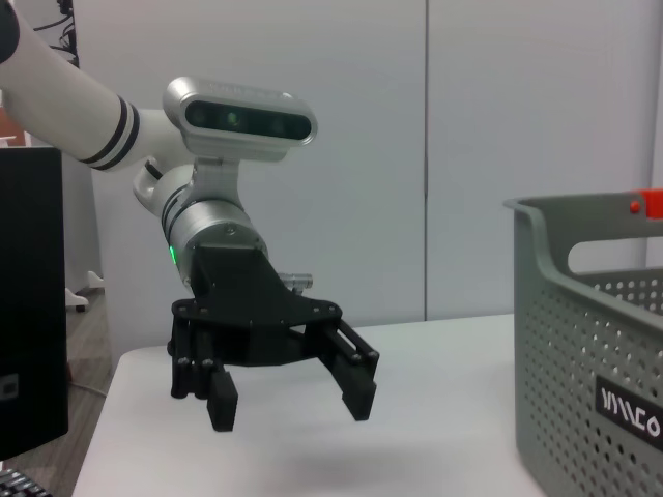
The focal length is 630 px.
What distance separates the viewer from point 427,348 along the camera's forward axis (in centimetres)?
72.7

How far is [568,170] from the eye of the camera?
836 millimetres

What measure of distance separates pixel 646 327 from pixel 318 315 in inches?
7.20

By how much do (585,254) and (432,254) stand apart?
8.56 inches

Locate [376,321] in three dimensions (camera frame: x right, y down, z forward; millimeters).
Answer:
(51, 92, 827)

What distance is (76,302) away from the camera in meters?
3.631

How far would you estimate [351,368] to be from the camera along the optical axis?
0.375 metres

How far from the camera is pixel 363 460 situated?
0.491 meters

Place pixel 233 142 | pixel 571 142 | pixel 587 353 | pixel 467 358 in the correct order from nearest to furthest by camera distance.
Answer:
1. pixel 587 353
2. pixel 233 142
3. pixel 467 358
4. pixel 571 142

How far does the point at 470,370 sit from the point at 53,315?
0.481 metres

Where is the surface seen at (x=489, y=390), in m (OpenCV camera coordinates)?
(0.147, 0.135, 0.609)

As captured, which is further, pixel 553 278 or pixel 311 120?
pixel 311 120

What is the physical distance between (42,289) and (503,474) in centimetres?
53.6

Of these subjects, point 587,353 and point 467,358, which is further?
point 467,358

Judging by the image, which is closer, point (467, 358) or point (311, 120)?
point (311, 120)

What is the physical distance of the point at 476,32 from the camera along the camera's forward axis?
778mm

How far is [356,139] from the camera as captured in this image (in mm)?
781

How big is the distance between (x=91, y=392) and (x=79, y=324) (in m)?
1.049

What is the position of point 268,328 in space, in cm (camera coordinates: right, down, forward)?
(-4.1, 4.6, 37.0)

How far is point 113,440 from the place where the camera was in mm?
536

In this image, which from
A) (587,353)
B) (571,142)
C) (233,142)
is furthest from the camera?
(571,142)

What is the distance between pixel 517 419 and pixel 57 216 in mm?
532

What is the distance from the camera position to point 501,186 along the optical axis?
0.826 metres
